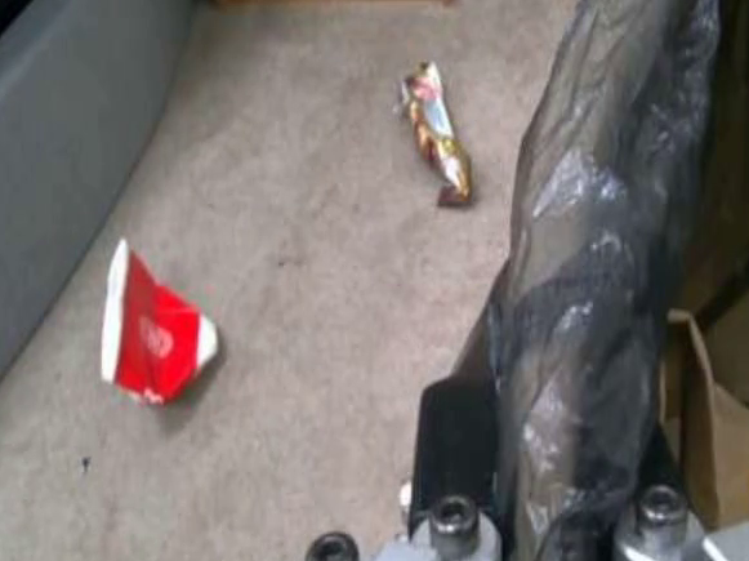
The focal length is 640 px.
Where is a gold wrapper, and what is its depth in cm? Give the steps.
Location: (424, 103)
Edge pixels: (415, 72), (460, 206)
Size in the image = sqrt((460 - 415)**2 + (206 - 72)**2) = 141 px
Physical size ~ 18.2 cm
Distance from the camera = focal length * physical size / size in the image = 640 * 18.2 / 141 = 82.6 cm
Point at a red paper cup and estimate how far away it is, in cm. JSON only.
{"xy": [157, 346], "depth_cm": 64.1}
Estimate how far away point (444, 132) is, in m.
0.790
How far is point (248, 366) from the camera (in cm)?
66.4
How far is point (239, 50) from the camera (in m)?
0.969
